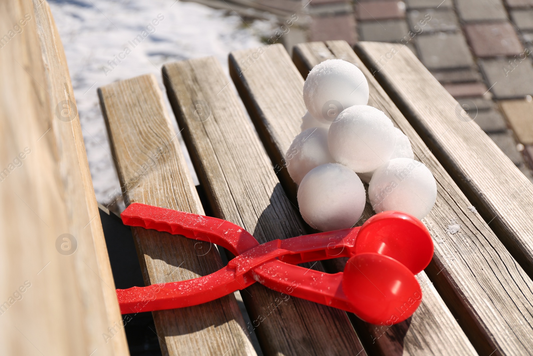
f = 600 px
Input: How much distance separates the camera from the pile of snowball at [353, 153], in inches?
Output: 25.0 in.
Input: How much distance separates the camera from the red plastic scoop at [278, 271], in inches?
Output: 23.8 in.
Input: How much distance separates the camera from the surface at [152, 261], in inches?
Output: 25.8 in.
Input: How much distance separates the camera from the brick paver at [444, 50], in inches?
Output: 52.6 in.
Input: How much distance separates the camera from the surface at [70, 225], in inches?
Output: 20.3 in.
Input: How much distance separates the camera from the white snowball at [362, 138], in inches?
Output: 24.6 in.
